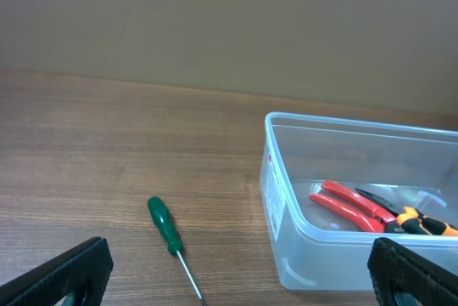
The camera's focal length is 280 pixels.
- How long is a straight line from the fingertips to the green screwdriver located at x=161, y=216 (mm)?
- 211 mm.
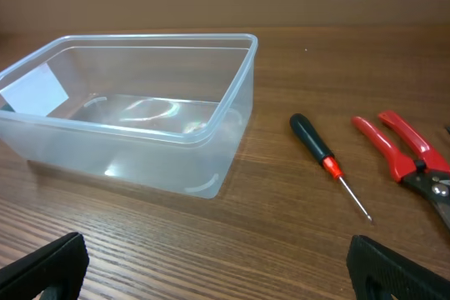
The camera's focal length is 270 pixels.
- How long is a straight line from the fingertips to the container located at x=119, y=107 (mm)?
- 381 mm.
